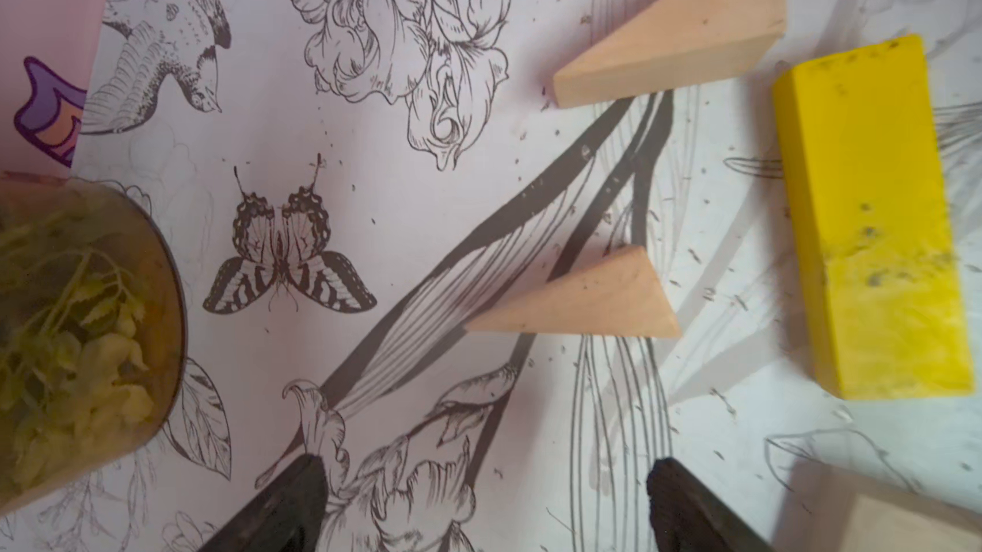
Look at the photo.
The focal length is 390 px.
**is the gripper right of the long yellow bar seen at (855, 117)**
no

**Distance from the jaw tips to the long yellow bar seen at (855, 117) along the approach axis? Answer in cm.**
4.9cm

